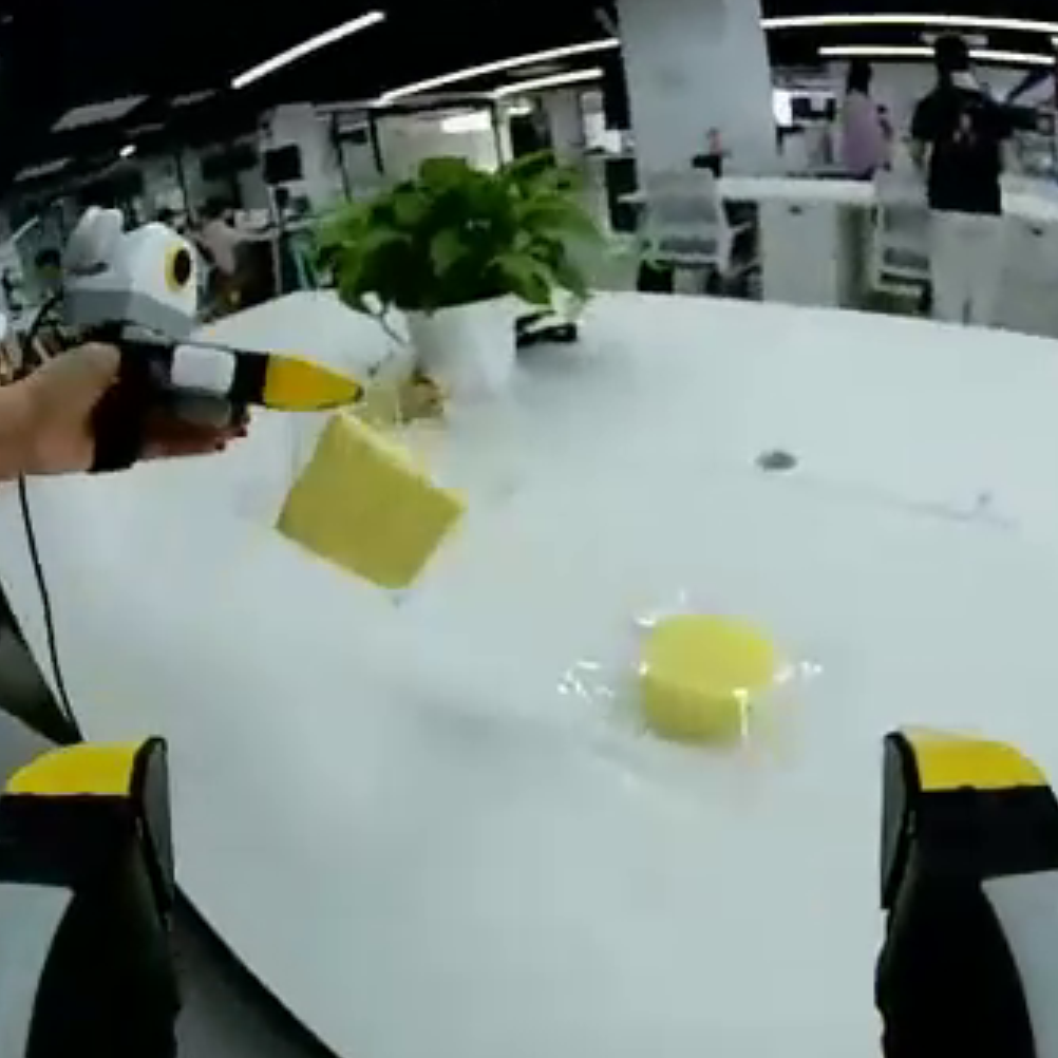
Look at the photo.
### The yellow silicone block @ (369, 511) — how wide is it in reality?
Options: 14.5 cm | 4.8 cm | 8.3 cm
8.3 cm

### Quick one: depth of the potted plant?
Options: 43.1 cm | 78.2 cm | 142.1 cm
78.2 cm

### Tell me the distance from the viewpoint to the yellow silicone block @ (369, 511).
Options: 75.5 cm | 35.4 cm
35.4 cm

